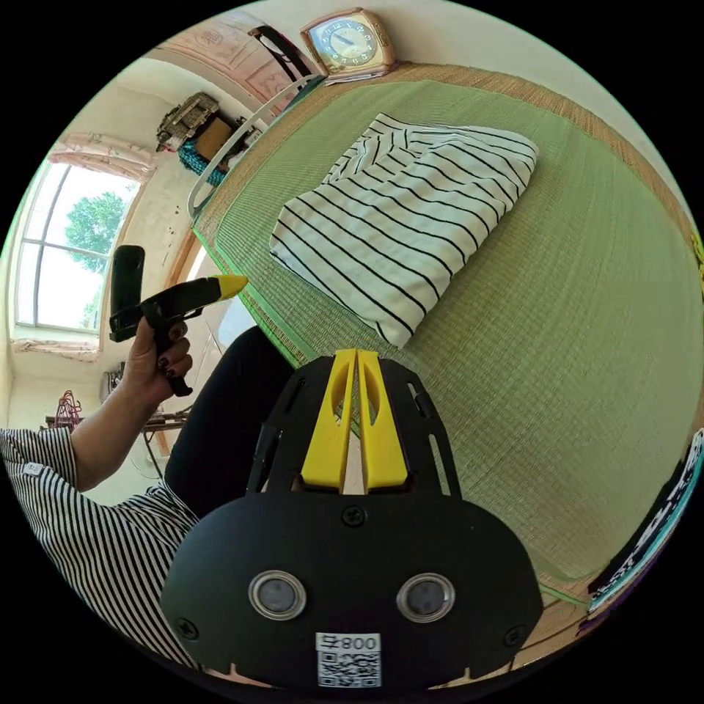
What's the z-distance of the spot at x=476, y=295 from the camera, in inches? 7.3 in
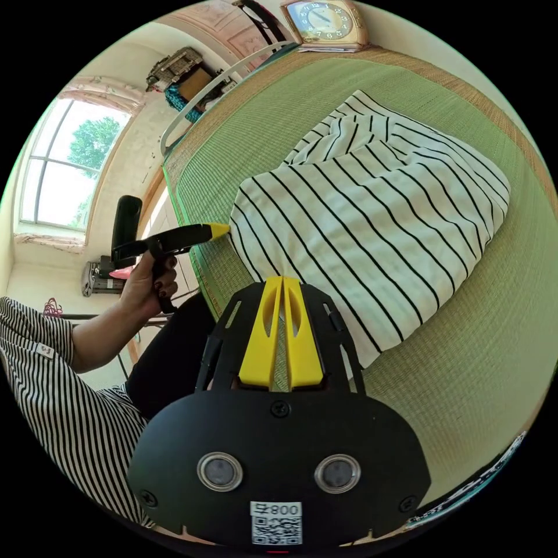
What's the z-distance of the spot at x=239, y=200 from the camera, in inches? 8.0 in
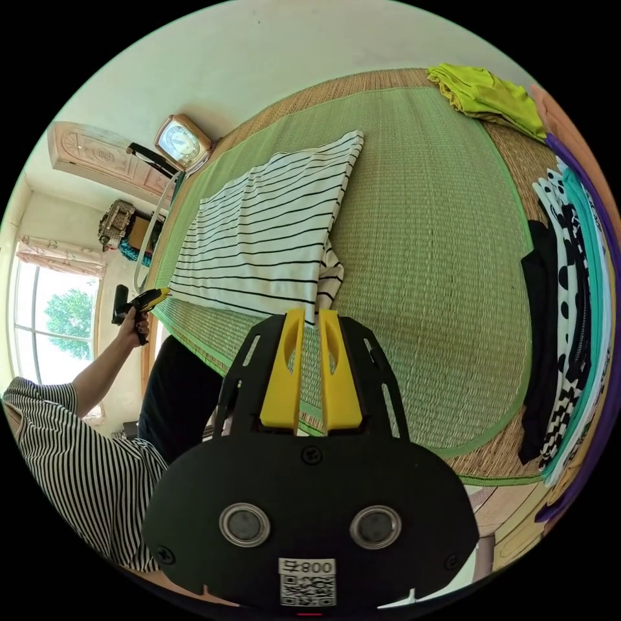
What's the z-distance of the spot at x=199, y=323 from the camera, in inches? 14.5 in
